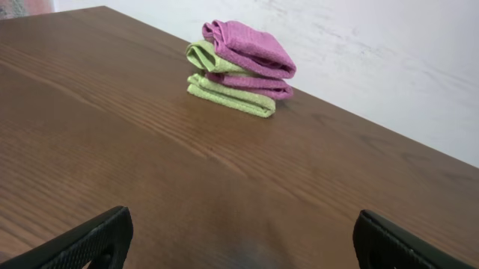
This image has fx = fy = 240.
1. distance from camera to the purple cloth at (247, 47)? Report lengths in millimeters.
385mm
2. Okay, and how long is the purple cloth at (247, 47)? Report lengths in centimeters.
17.0cm
